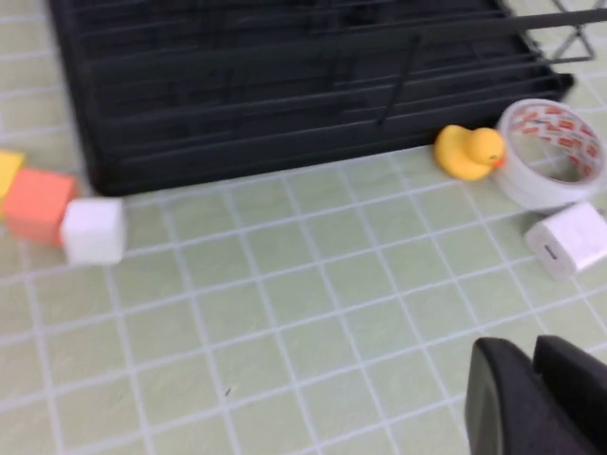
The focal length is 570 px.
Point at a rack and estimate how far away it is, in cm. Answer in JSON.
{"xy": [285, 85], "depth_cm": 47.8}
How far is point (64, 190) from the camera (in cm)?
37.5
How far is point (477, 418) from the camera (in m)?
0.107
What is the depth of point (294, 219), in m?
0.437
